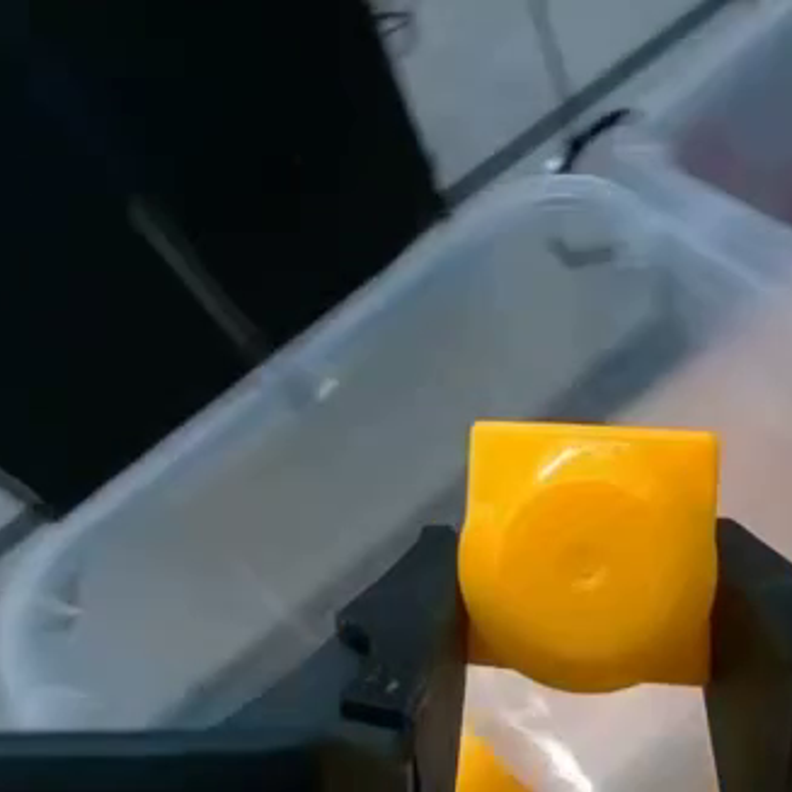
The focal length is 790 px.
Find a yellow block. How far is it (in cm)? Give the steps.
Location: (587, 536)
Edge pixels: (583, 691), (593, 427)
Span in the image = √((593 − 583)² + (691 − 427)²) = 264 px
Actual span ≈ 3.0 cm
Depth = focal length × actual span / span in the image = 790 × 3.0 / 264 = 9.0 cm
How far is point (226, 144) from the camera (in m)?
1.210
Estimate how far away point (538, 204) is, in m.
0.280
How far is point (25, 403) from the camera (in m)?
1.333
